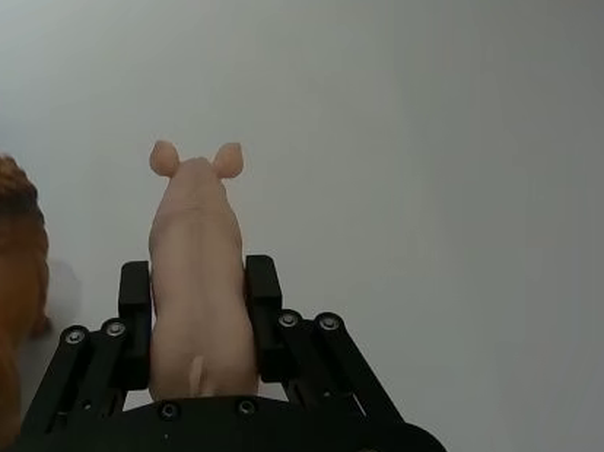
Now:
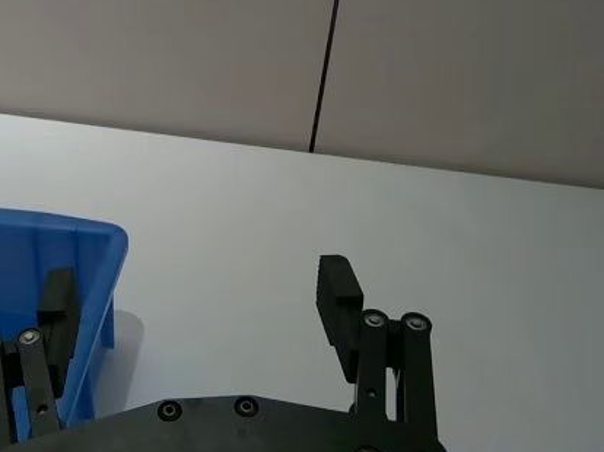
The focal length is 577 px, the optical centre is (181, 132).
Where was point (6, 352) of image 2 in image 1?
on the gripper
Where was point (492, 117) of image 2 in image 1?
out of view
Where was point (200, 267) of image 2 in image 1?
[58, 40]
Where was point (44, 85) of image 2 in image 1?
out of view
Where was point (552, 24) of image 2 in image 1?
out of view
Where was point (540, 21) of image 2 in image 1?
out of view
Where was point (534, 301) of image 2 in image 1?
[400, 41]
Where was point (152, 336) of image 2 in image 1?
[1, 104]
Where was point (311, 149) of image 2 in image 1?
out of view
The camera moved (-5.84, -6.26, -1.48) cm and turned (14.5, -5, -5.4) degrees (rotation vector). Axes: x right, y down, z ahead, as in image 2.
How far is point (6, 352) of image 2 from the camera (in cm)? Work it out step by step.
In image 1: it moves with the camera, so can't triangulate
Estimated depth ≈ 14.7 cm
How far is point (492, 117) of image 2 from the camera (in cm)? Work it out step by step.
In image 1: out of view, so can't triangulate
Estimated depth ≈ 50.4 cm
